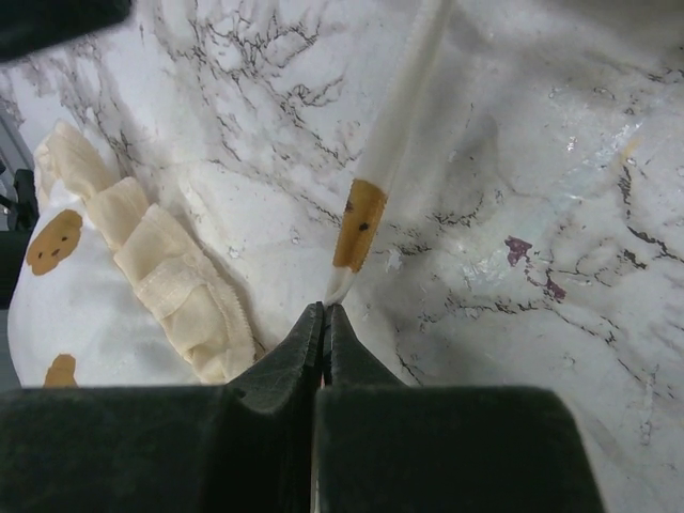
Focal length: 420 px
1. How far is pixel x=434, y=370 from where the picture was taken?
157 mm
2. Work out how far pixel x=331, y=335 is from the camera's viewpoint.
111 mm
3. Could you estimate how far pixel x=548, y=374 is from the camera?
133 mm
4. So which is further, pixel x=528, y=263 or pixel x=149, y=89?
pixel x=149, y=89
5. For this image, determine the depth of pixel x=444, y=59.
144 mm
